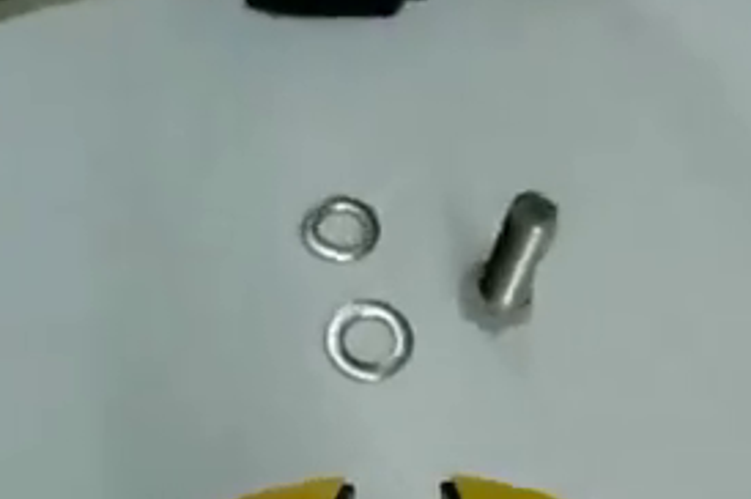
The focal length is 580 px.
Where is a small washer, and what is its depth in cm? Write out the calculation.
Position in the image: (357, 313)
Endpoints: (339, 310), (397, 368)
Size in the image = sqrt((397 - 339)**2 + (368 - 310)**2) = 82 px
Physical size ~ 3.5 cm
Distance from the camera = focal length * physical size / size in the image = 580 * 3.5 / 82 = 24.8 cm
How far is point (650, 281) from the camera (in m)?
0.27
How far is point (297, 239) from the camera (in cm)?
26.8
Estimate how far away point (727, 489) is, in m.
0.20
